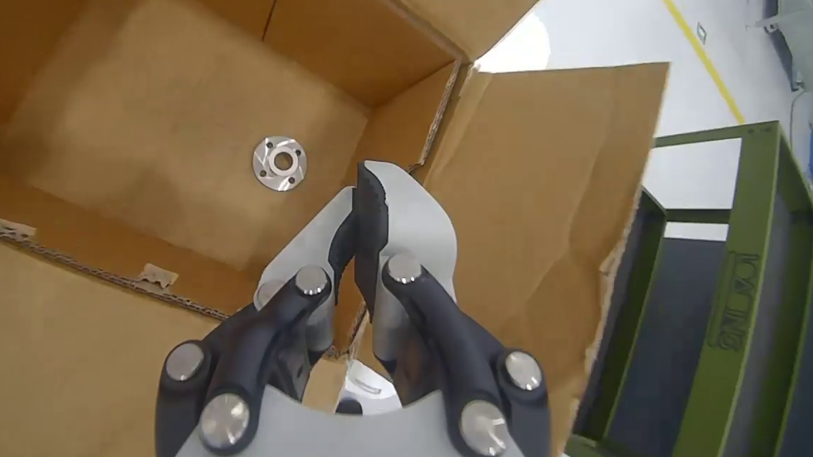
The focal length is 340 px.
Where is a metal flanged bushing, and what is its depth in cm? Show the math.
Location: (280, 159)
Edge pixels: (279, 136), (279, 191)
Span in the image = 191 - 136 = 55 px
Physical span ≈ 5.6 cm
Distance from the camera = focal length * physical span / span in the image = 340 * 5.6 / 55 = 34.6 cm
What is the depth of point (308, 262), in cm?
9.5
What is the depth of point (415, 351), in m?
0.085
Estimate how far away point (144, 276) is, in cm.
18.6
